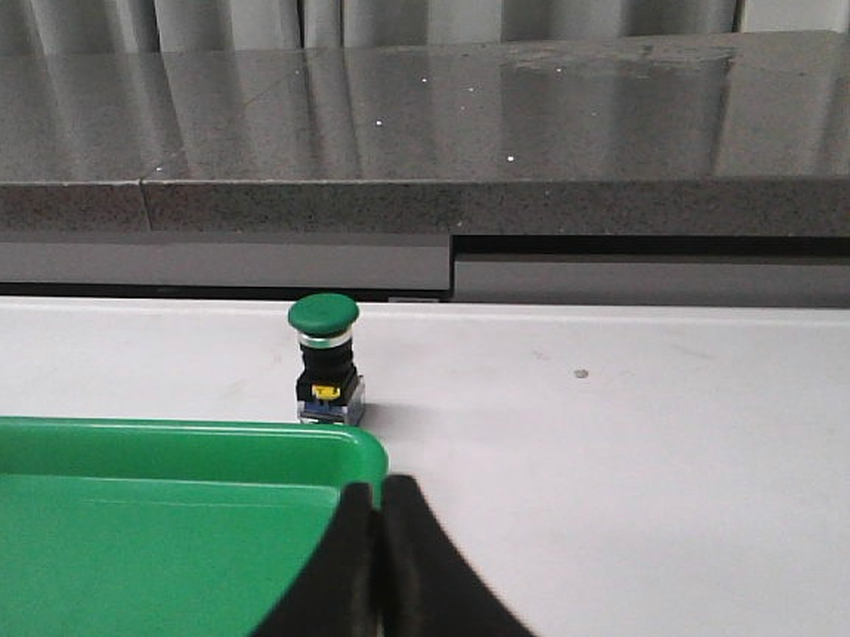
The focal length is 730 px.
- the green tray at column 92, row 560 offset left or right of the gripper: left by 13.5cm
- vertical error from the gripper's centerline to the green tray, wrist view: down by 14.7cm
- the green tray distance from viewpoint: 34.2cm
